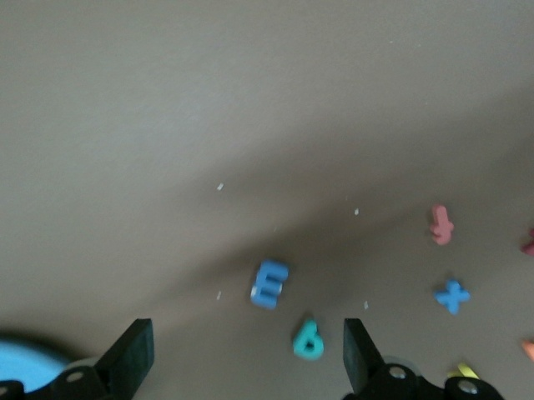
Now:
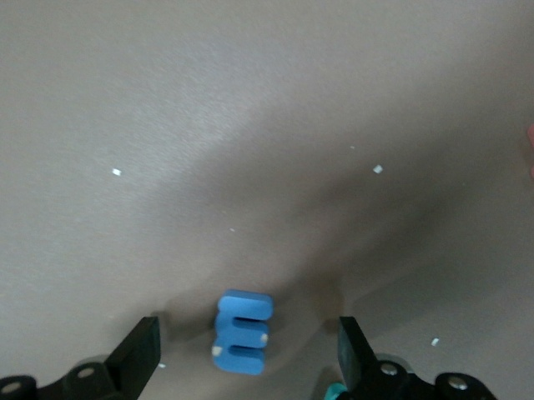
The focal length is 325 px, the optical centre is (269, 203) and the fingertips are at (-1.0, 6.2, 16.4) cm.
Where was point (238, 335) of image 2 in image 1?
[266, 286]
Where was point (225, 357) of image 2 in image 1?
[256, 297]
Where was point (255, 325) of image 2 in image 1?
[277, 282]
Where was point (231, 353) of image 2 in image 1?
[261, 295]
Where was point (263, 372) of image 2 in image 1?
[274, 309]
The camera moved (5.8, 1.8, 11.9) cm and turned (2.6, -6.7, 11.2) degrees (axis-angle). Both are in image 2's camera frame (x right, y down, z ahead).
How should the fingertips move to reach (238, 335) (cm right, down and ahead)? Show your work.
Same point in image 1: (266, 286)
Lens distortion: small
Without the rotation = (266, 286) rotated by (-2.6, 6.7, -11.2) degrees = (322, 298)
Disparity in x = 322 - 238 = 84 px
Pixels from centre = 322 - 269 = 53 px
Depth = (focal length × move right - pixels from centre × move ahead) / disparity = (325 × 5.8 - 53 × 11.9) / 84 = (1885 - 630.7) / 84 = 1254.3 / 84 = 14.9 cm
Right of the camera = (x - centre x) × depth / focal length = (238 - 269) × 14.9 / 325 = -1.4 cm
Down from the camera = (y - centre y) × depth / focal length = (335 - 203) × 14.9 / 325 = 6.1 cm
Offset = (right, down, depth) - fingertips = (-1.4, 6.1, 14.9) - (-1.0, 6.2, 16.4) = (-0.4, -0.1, -1.5) cm
Between the fingers? yes
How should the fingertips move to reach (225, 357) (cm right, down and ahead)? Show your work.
Same point in image 1: (256, 297)
Lens distortion: small
Without the rotation = (256, 297) rotated by (-2.6, 6.7, -11.2) degrees = (314, 311)
Disparity in x = 314 - 225 = 89 px
Pixels from centre = 314 - 269 = 45 px
Depth = (focal length × move right - pixels from centre × move ahead) / disparity = (325 × 5.8 - 45 × 11.9) / 89 = (1885 - 535.5) / 89 = 1349.5 / 89 = 15.2 cm
Right of the camera = (x - centre x) × depth / focal length = (225 - 269) × 15.2 / 325 = -2.1 cm
Down from the camera = (y - centre y) × depth / focal length = (357 - 203) × 15.2 / 325 = 7.2 cm
Offset = (right, down, depth) - fingertips = (-2.1, 7.2, 15.2) - (-1.0, 6.2, 16.4) = (-1.1, 1.0, -1.2) cm
Between the fingers? yes
